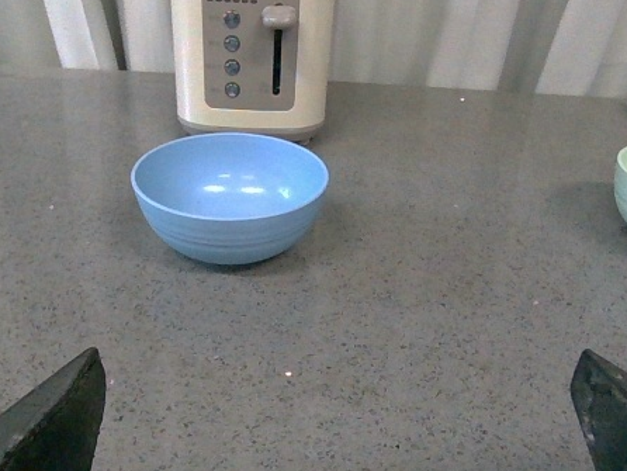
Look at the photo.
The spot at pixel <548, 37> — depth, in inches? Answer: 30.4 inches
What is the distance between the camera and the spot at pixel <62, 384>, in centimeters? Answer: 8.4 centimeters
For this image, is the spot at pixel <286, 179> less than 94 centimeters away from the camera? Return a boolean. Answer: true
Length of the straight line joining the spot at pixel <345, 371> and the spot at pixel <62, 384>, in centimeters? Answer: 23.6 centimeters
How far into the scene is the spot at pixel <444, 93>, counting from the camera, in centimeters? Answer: 79.4 centimeters
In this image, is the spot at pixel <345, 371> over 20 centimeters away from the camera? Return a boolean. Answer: true
